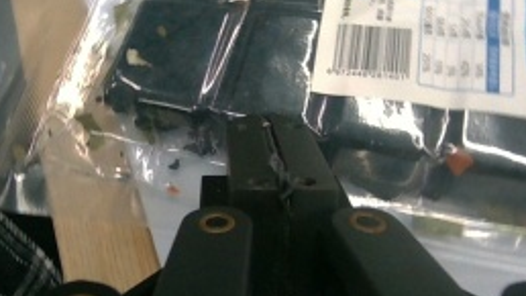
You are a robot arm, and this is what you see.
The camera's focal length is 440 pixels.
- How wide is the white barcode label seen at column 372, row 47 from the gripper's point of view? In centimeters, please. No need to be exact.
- 2 cm
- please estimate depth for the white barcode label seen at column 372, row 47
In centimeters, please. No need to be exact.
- 12 cm
